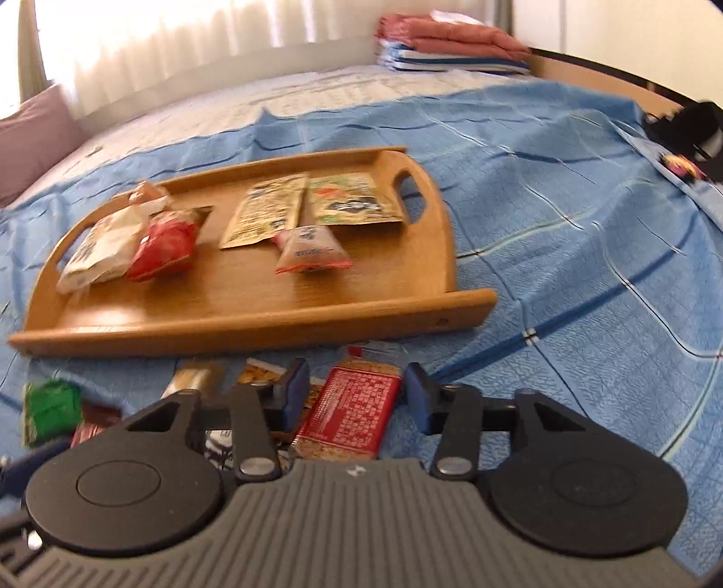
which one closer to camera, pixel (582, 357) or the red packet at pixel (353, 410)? The red packet at pixel (353, 410) is closest.
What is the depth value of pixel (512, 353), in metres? Depth: 0.164 metres.
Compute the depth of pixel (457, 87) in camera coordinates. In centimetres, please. 75.8 centimetres or so.
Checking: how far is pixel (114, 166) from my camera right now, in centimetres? Pixel (114, 166) sits about 54.3 centimetres away.
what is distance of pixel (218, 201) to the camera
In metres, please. I'd say 0.323 metres.
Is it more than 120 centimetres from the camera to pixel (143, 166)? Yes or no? No.
